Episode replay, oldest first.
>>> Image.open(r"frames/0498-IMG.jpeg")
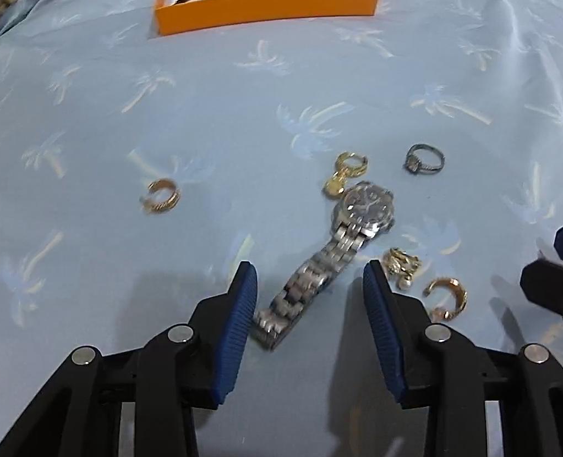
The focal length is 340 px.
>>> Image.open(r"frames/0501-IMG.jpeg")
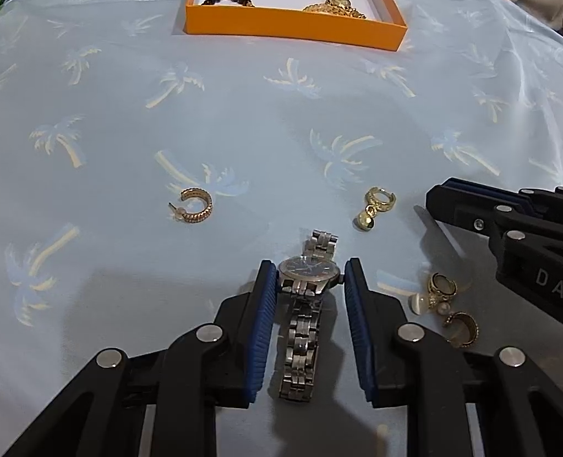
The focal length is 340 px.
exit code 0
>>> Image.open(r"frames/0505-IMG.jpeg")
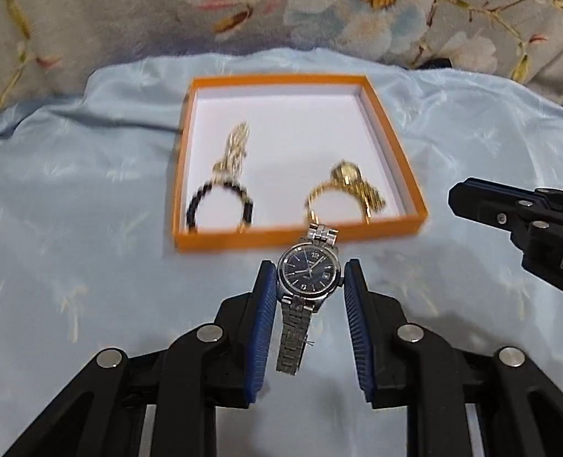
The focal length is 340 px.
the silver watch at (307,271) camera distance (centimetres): 13.1
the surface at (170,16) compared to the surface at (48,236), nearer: surface at (48,236)
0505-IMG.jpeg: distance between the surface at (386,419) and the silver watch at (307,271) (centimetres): 12.4
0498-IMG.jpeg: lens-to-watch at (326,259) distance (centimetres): 13.0
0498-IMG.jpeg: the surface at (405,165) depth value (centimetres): 16.1
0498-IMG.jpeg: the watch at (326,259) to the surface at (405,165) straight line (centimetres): 7.0
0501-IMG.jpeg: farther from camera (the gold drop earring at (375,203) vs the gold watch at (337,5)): gold watch
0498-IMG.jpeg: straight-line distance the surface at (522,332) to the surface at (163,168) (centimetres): 18.7
